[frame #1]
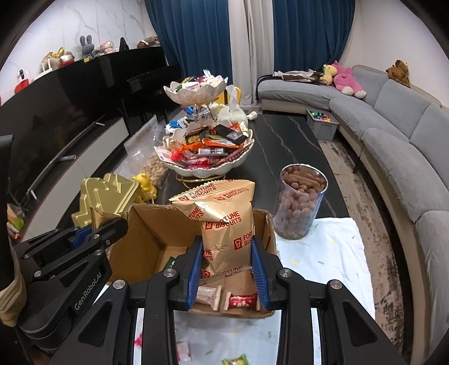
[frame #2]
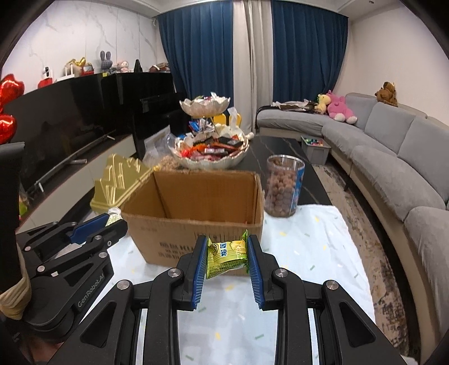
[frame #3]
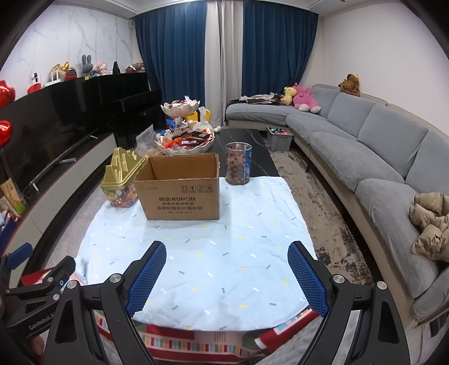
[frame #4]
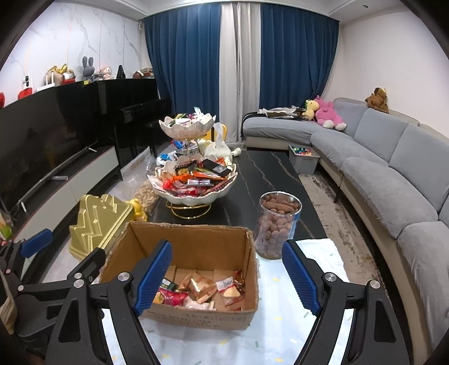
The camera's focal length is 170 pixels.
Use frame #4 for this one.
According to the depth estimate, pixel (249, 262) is 27 centimeters from the camera.
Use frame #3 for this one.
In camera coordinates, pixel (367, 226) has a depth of 69 centimeters.
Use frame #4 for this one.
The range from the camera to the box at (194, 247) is 33 centimeters.
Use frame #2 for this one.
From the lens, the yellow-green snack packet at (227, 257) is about 11 centimeters away.
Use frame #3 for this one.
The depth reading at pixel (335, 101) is 168 centimeters.
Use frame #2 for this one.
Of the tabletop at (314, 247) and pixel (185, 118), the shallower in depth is the tabletop at (314, 247).
